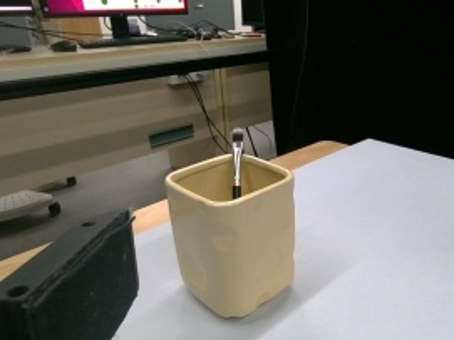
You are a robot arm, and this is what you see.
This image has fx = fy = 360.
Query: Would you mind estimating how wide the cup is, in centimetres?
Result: 9.7
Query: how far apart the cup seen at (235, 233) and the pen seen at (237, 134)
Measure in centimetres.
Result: 10.4
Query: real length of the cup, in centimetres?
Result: 13.7
